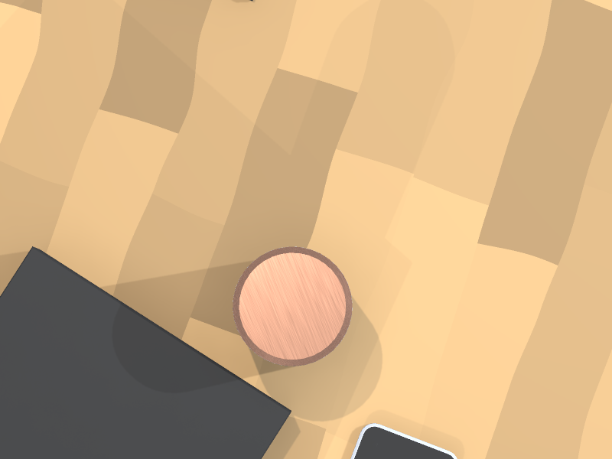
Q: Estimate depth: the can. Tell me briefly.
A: Roughly 1.3 m from the viewpoint.
